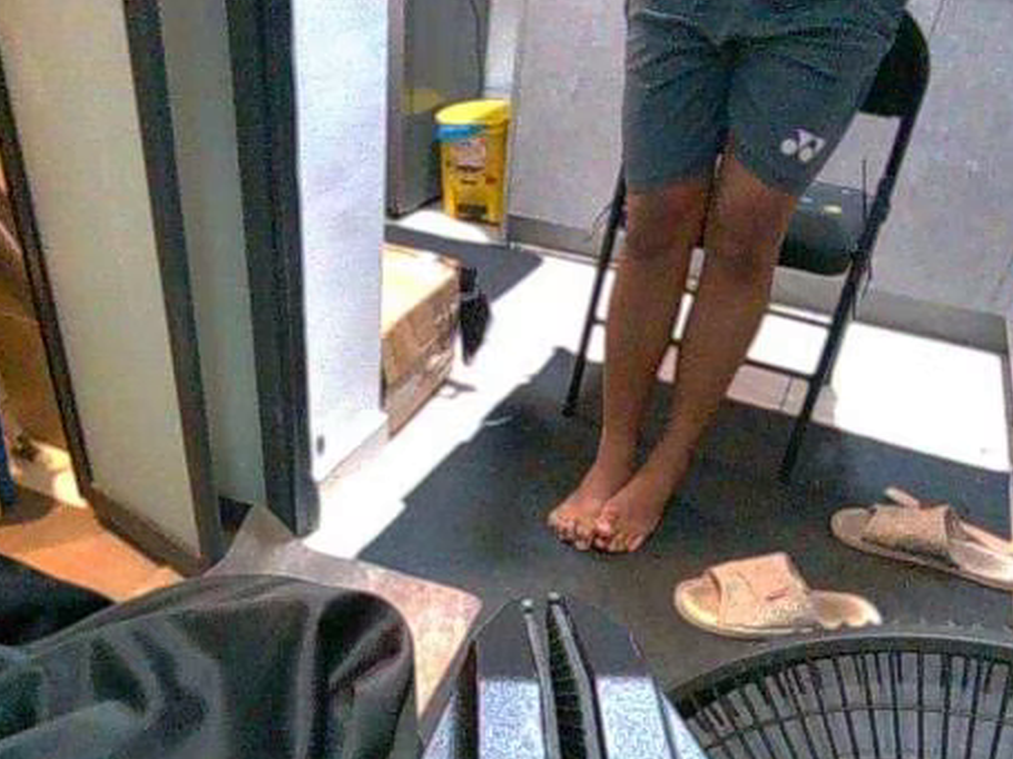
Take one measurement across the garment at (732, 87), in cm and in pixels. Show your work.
Real size: about 29.8 cm
Edge pixels: (626, 87), (867, 87)
Apparent size = 867 - 626 = 241 px
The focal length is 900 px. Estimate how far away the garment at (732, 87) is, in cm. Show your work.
Distance from the camera = focal length * real size / apparent size = 900 * 29.8 / 241 = 111.3 cm
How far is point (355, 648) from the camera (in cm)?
35.1
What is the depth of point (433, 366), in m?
1.605
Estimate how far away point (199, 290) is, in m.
1.063
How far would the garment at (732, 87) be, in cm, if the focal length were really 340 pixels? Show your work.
Distance from the camera = focal length * real size / apparent size = 340 * 29.8 / 241 = 42.0 cm
